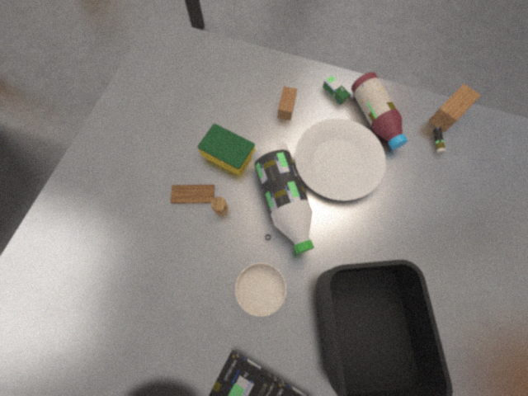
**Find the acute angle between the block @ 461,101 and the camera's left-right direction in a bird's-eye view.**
44°.

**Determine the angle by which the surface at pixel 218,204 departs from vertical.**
90°.

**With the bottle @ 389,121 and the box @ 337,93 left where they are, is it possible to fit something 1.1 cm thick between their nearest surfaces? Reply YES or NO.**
NO.

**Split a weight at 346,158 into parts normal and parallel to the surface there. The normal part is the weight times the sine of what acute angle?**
90°.

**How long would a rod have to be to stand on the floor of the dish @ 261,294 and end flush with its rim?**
1.6 cm.

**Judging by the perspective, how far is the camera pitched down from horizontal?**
71°.

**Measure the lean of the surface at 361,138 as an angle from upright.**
64°.

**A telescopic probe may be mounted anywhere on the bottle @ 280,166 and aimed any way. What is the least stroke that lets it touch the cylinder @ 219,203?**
6.5 cm.

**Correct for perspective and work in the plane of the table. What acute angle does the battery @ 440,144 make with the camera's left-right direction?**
88°.

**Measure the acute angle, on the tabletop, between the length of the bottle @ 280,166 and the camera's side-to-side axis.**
72°.

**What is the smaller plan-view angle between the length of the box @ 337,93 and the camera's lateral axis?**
53°.

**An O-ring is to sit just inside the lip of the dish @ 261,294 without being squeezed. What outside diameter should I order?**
7.9 cm.

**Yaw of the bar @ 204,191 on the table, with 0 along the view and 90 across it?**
90°.

